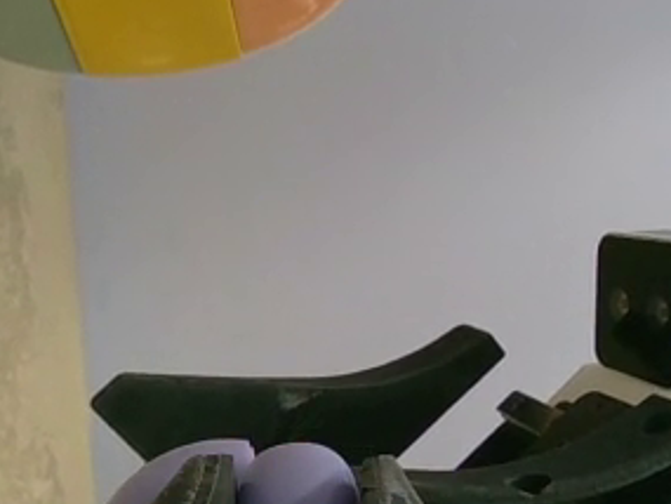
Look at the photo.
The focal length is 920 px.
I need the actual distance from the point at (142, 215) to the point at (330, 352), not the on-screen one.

19.2 cm

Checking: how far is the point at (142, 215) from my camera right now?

76.4 cm

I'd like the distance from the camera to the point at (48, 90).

70.8 cm

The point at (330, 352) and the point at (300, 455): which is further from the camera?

the point at (330, 352)

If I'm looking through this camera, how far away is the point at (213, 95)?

77.2 cm

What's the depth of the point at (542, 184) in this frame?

77.6 cm

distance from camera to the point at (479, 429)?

75.3 cm

